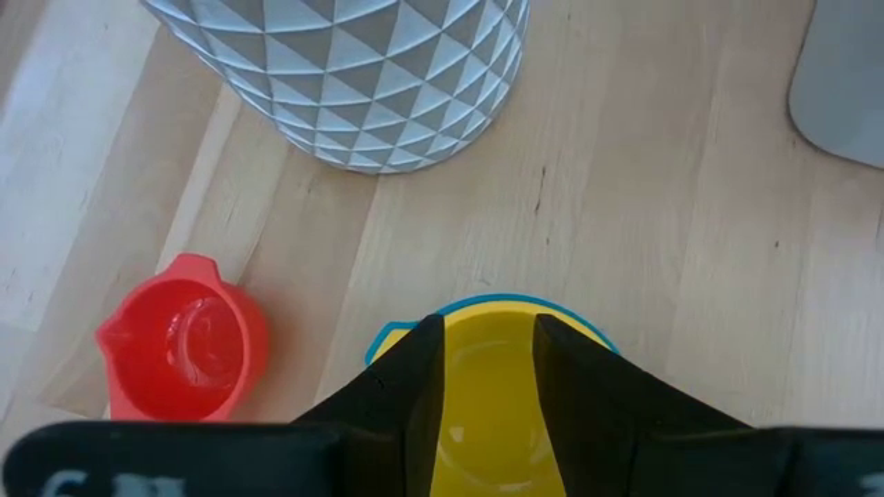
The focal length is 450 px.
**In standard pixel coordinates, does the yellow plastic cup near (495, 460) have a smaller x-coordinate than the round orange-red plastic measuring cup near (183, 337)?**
no

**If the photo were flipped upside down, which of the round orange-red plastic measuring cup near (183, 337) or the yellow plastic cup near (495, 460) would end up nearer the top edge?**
the yellow plastic cup

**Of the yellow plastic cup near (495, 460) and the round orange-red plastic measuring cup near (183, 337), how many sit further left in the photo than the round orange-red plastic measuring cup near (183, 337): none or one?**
none

